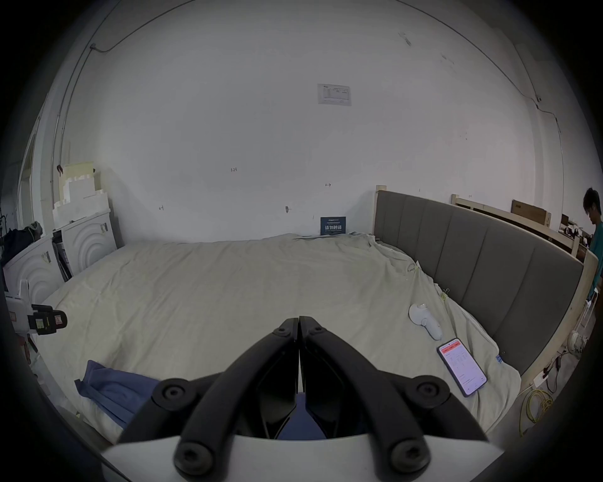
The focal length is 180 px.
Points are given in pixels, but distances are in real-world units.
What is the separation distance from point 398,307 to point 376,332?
0.124 metres

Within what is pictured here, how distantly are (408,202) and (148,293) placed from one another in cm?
117.8

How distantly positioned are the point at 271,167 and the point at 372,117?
30.58 inches

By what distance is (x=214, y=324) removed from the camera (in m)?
0.432

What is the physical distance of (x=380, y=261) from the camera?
2.374ft

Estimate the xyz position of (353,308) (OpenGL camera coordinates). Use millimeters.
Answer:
(151, -198, -486)

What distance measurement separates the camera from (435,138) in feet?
3.318

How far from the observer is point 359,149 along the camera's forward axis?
3.432 feet

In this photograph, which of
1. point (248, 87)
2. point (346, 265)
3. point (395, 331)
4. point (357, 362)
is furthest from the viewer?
point (248, 87)

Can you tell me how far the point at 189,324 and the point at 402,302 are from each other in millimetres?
642

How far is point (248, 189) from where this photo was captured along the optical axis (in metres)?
1.095

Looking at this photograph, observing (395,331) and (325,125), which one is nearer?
(395,331)

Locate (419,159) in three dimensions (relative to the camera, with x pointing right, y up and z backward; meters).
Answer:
(0.887, 0.619, -1.074)

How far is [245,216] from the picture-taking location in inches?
45.29

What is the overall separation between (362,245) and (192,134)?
1318mm

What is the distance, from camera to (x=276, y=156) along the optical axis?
3.406 ft

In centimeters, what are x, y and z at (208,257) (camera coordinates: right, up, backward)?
(-49.1, -8.4, -85.1)

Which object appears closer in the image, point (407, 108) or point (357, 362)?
point (357, 362)

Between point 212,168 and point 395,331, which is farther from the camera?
point 212,168

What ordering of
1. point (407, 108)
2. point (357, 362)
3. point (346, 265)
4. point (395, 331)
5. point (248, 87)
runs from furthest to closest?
point (407, 108), point (248, 87), point (346, 265), point (395, 331), point (357, 362)

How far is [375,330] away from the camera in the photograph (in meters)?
0.402

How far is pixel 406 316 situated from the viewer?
0.427 m

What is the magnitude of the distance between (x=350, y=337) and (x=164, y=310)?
1.897ft
